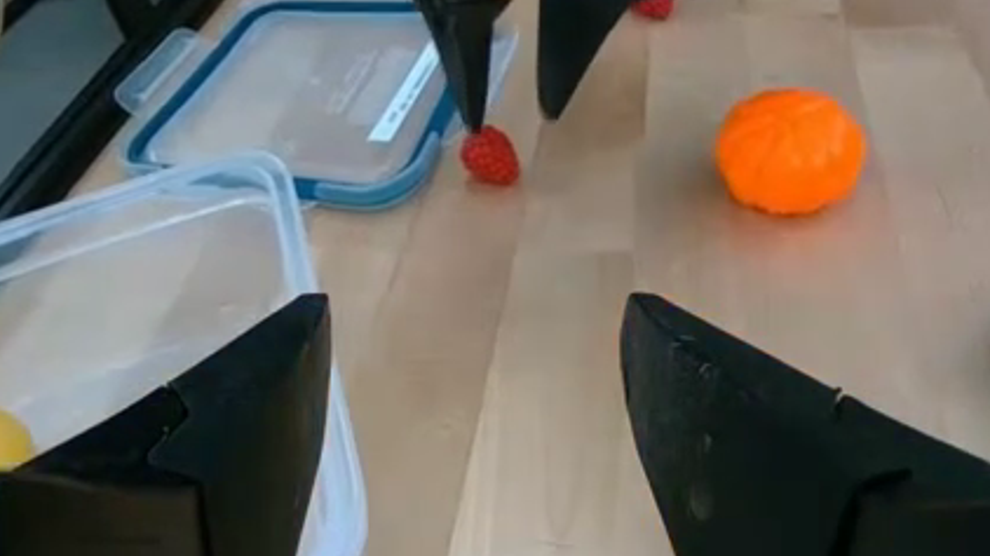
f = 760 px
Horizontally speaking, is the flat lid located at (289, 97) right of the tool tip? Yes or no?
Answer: No.
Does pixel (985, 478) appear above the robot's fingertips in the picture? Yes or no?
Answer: No.
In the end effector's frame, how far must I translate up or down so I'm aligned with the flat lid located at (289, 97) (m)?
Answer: Down: 0.035 metres.
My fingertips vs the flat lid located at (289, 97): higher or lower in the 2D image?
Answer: Lower.
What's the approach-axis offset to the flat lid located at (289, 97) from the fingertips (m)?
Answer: About 0.310 metres.
